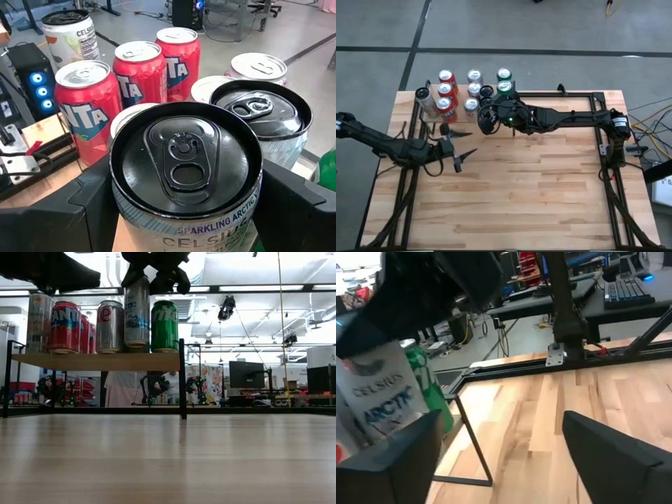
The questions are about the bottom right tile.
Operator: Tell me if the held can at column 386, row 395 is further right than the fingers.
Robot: No.
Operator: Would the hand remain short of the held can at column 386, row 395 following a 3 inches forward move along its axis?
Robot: No.
